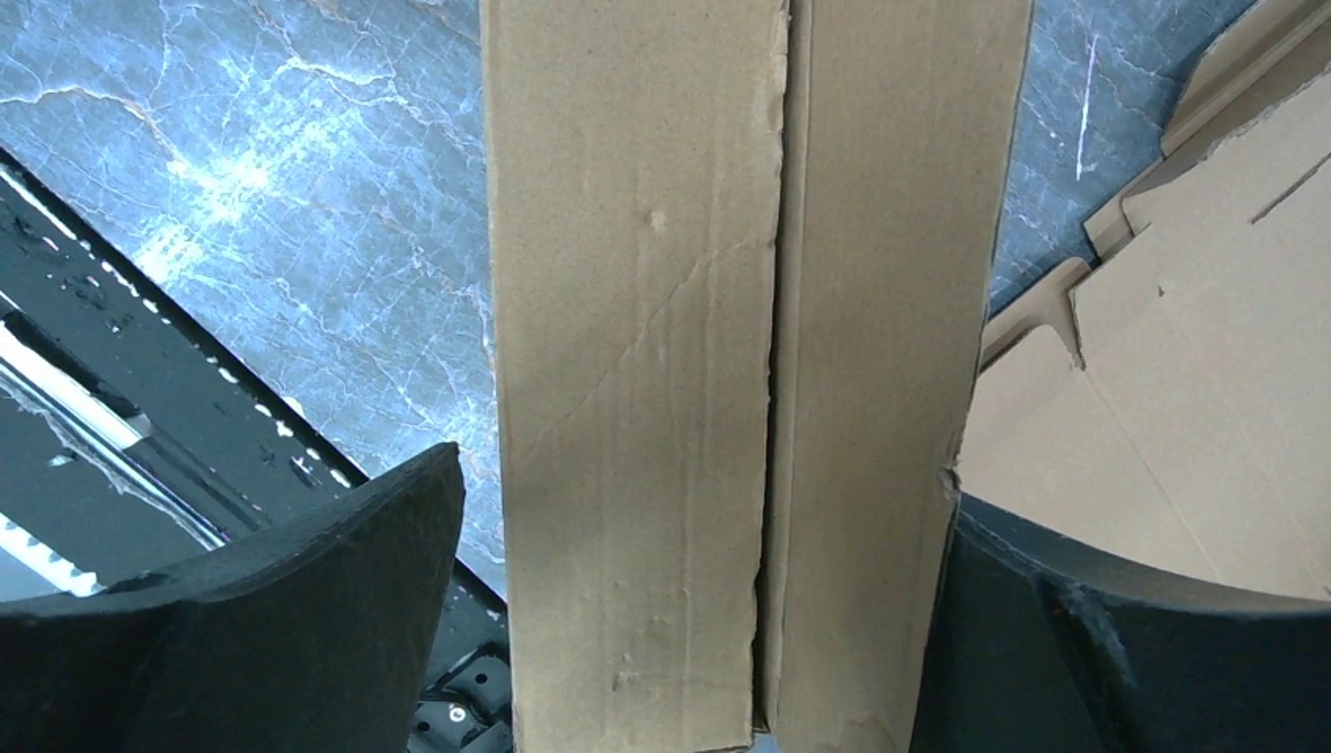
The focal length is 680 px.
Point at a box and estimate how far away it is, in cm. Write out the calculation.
Pixel: (746, 204)
Edges: (498, 376), (973, 376)
Apparent size = 973 - 498 = 475 px
Real size: about 10.2 cm
Depth = focal length * real size / apparent size = 680 * 10.2 / 475 = 14.6 cm
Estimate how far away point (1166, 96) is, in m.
0.34
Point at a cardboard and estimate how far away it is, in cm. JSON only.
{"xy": [1148, 451], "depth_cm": 39.0}
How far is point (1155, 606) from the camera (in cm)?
6.0
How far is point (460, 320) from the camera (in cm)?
31.3
